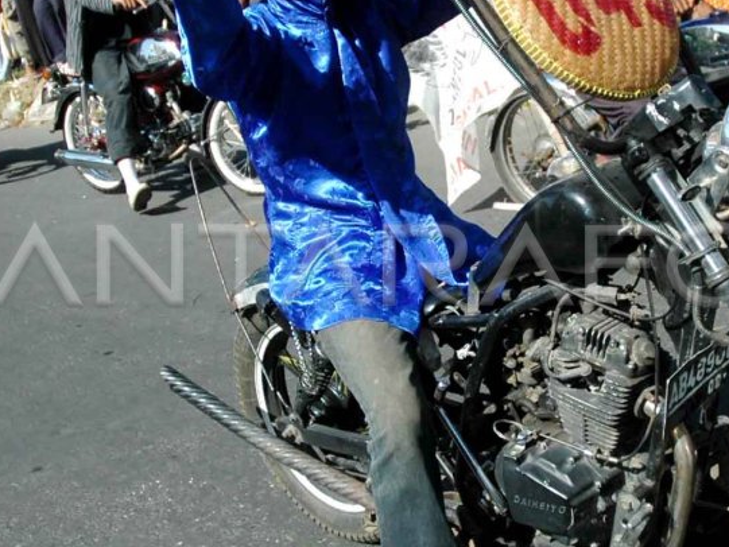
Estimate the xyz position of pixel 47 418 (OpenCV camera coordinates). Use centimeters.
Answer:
(-131, 60, 532)

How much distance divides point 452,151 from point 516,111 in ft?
1.72

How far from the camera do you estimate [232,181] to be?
8645 mm

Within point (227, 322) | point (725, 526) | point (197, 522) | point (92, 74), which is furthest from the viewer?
point (92, 74)

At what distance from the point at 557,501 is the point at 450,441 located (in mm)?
395

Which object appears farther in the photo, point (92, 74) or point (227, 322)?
point (92, 74)

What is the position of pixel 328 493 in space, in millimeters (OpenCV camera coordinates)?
(-109, 679, 3857)

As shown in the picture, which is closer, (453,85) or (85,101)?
(453,85)

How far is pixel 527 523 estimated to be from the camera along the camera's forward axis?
291 centimetres

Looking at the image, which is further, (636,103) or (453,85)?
(453,85)

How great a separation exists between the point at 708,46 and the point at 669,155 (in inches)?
89.1

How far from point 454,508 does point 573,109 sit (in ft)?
3.78

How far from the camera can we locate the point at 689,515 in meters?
2.64

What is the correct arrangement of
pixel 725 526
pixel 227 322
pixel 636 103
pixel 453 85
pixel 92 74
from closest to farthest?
1. pixel 636 103
2. pixel 725 526
3. pixel 227 322
4. pixel 453 85
5. pixel 92 74

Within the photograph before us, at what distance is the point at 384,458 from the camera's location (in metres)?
2.92

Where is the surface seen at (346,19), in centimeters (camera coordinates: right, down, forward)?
(-4, -64, 312)

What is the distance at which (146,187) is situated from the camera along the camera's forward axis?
27.7 ft

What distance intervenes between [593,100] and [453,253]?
2.80 ft

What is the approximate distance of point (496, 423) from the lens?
304cm

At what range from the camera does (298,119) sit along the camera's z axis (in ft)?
10.2

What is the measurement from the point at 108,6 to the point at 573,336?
6.23 meters

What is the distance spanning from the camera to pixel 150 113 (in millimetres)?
8914

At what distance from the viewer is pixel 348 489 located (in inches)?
133
